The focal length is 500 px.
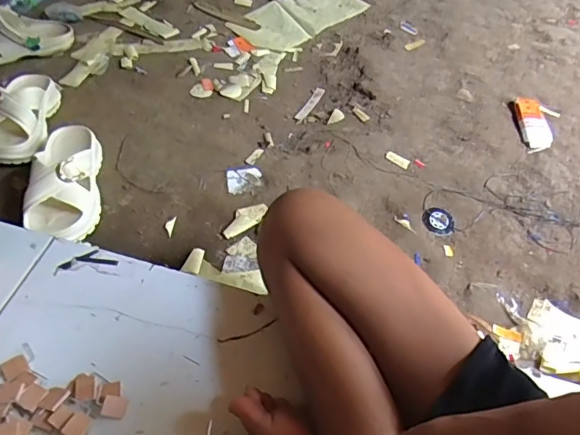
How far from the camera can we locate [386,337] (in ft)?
1.551

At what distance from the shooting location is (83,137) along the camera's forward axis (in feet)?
2.827

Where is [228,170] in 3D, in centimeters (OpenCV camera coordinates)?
(-11.0, -8.4, 90.3)

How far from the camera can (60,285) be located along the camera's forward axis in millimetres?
610

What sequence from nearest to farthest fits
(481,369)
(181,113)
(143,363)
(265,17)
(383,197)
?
(481,369) < (143,363) < (383,197) < (181,113) < (265,17)

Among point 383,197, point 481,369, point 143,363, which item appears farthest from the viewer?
point 383,197

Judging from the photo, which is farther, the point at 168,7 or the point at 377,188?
the point at 168,7

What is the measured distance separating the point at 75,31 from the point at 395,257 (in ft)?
3.322

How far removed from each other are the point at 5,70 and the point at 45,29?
12.4 centimetres

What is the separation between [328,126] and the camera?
1.005 metres

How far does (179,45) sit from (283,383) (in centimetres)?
90.2

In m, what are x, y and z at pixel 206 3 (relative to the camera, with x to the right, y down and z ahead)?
(-0.213, -0.551, 1.293)

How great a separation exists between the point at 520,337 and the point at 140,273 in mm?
531

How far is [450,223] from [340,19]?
68.3 centimetres

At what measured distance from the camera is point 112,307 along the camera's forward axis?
1.952 ft

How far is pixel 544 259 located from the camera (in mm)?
783

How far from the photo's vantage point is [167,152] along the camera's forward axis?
0.934 metres

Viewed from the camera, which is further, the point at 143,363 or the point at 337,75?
the point at 337,75

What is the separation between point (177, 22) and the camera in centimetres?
125.0

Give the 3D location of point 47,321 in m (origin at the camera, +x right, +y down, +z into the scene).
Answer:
(-0.275, 0.118, 0.580)

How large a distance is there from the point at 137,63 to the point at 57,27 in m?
0.189

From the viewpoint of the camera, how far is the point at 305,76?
1.134m

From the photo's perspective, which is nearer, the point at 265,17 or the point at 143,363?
the point at 143,363
